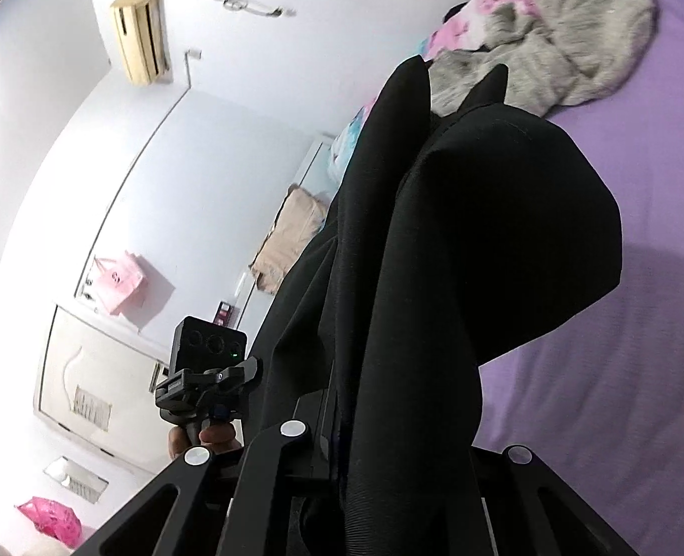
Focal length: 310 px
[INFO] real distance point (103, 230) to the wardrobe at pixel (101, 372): 0.88 meters
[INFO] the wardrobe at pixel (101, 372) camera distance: 1.42 meters
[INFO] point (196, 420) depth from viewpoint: 0.26 meters
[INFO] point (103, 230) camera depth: 1.51 meters
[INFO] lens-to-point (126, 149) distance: 1.58 meters
